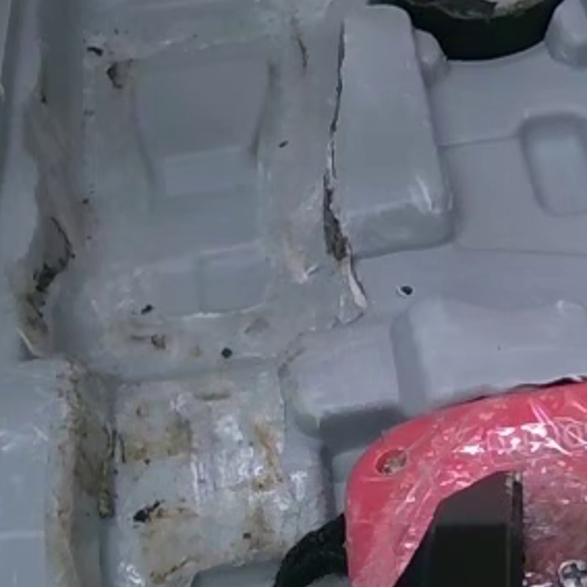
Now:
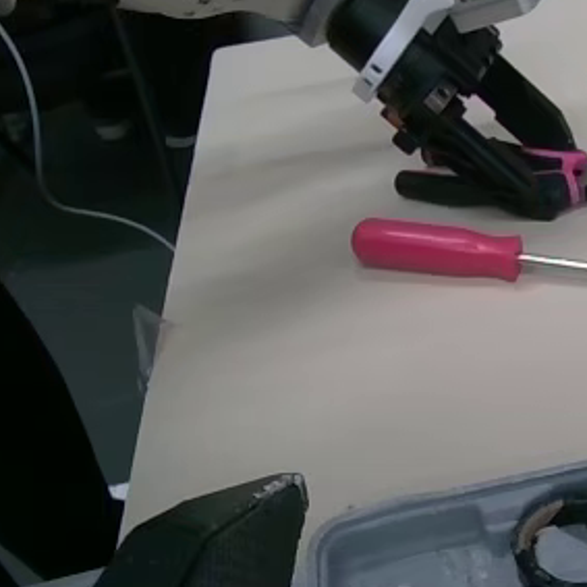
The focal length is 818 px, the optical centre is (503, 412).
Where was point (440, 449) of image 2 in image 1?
out of view
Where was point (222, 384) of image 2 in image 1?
out of view
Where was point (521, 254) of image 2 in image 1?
out of view
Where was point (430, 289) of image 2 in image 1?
out of view
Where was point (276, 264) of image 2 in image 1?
out of view
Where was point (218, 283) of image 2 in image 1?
out of view
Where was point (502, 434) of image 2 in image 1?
out of view
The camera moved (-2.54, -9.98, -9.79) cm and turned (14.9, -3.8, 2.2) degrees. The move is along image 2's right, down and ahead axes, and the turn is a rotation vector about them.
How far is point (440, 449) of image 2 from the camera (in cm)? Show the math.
Match in image 1: out of view, so can't triangulate
Depth by eye ≈ 35.9 cm
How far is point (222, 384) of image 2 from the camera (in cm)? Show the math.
Match in image 1: out of view, so can't triangulate
Depth by eye ≈ 40.2 cm
